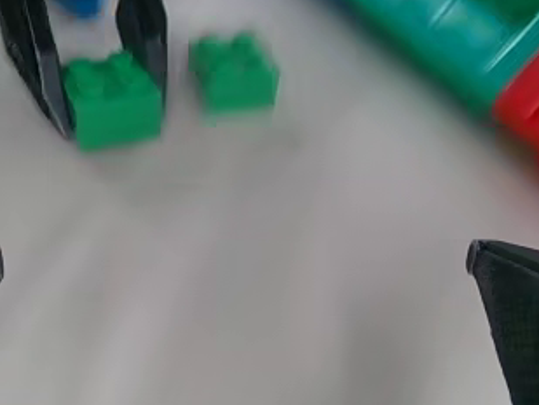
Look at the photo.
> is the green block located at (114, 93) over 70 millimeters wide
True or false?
False.
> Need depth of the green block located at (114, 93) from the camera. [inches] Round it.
From where the picture was taken, the green block located at (114, 93) is about 10 inches away.
